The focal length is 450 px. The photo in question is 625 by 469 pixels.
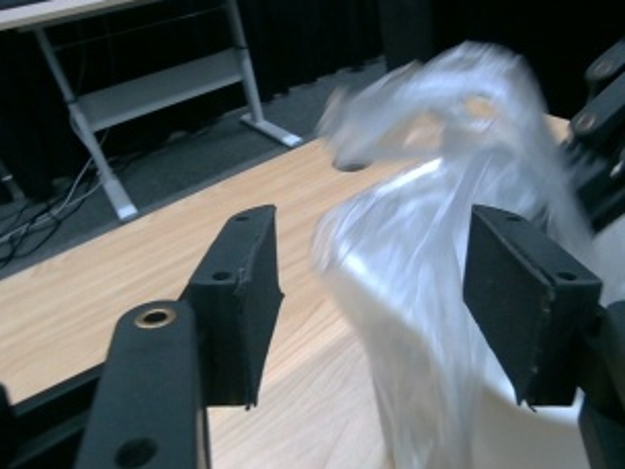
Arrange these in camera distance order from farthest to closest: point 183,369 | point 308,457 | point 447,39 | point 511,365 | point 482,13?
point 447,39
point 482,13
point 308,457
point 511,365
point 183,369

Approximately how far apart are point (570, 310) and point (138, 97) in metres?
2.116

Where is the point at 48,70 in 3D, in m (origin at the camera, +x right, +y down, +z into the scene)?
(-1.058, -0.659, 1.843)

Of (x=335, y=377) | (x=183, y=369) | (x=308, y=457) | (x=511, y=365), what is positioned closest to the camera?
(x=183, y=369)

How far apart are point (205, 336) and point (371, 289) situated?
0.082 metres

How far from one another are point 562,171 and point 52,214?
2.121 metres

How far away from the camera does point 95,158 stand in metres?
1.915

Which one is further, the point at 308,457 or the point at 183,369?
the point at 308,457

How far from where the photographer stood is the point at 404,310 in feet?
0.464

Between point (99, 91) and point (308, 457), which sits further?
point (99, 91)

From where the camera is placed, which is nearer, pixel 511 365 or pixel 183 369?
pixel 183 369

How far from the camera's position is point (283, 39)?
7.855 feet

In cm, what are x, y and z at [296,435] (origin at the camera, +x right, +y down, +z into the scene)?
(-1.0, 12.5, 27.6)

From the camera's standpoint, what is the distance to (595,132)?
135 mm

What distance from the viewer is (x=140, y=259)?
0.447 m

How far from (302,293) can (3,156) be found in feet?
6.596

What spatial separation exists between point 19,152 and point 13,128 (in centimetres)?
10.2

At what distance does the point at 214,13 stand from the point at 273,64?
399 mm

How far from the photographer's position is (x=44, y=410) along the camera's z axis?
0.227ft

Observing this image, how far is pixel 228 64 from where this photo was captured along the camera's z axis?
2.087 m

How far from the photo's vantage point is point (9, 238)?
1.799m

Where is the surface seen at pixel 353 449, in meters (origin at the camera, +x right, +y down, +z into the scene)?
(0.025, 0.128, 0.263)

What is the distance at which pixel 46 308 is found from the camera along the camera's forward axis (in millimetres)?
409
